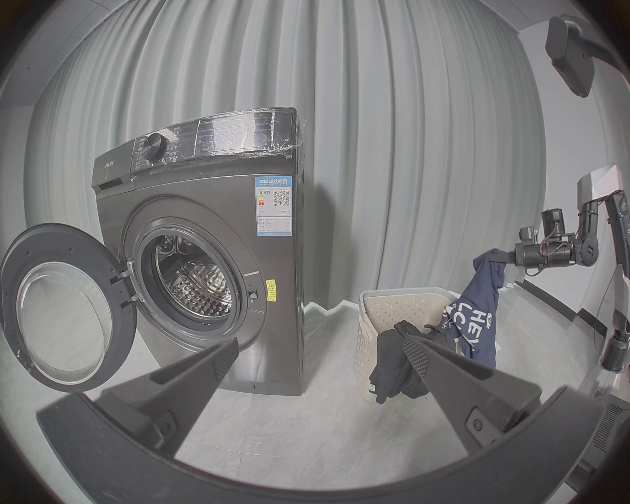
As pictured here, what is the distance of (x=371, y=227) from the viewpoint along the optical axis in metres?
0.908

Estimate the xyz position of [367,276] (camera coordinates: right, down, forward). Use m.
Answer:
(0.301, 0.144, 0.999)

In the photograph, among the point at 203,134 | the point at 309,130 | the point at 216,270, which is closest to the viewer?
the point at 203,134

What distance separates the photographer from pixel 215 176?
0.955 feet

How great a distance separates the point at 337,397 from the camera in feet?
1.782

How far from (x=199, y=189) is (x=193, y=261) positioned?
1.652 feet

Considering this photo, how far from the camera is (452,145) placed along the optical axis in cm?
75.0

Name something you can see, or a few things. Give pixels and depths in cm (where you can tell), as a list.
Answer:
- drum (191, 279): 66.1 cm
- door (62, 308)

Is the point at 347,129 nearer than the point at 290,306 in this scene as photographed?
No

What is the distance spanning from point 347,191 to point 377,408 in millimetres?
937

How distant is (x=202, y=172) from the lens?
286mm

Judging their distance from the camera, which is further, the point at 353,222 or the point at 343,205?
the point at 353,222

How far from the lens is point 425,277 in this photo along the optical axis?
100.3cm

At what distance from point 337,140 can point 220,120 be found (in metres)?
0.611

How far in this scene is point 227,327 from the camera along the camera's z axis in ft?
1.373

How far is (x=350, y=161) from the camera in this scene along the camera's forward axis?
2.640 feet

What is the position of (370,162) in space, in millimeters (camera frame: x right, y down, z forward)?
(278, -450, 810)

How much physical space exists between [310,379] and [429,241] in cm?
95.8
